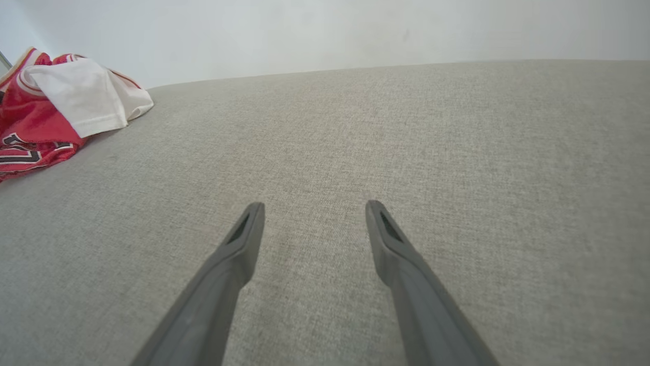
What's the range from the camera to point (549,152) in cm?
13.4 centimeters

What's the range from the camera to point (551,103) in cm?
17.0 centimeters

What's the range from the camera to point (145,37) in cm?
65.4 centimeters

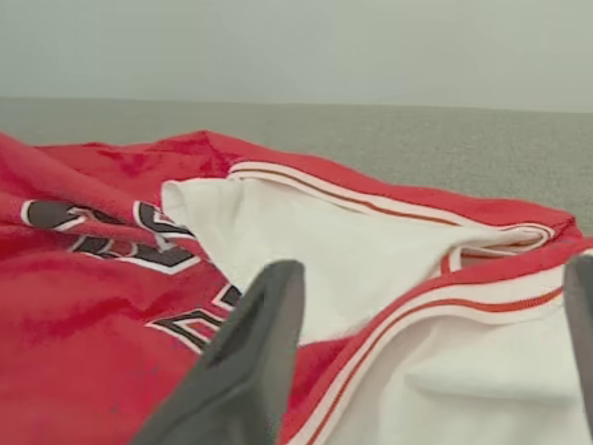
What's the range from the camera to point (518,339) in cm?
19.4 centimeters

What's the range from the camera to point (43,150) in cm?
38.1 centimeters

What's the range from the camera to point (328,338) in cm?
22.2 centimeters

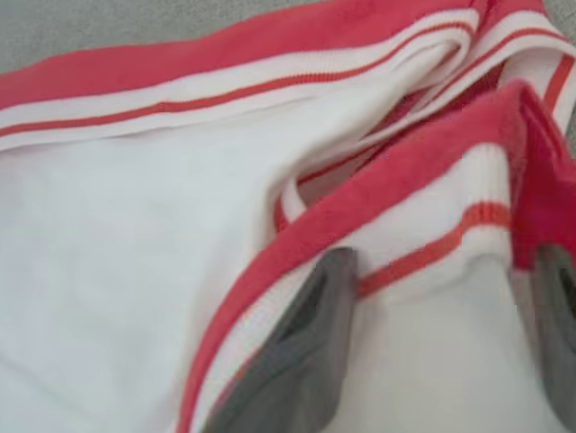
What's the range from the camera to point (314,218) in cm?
11.7 centimeters

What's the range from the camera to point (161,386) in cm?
12.3 centimeters

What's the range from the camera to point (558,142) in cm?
11.0 centimeters

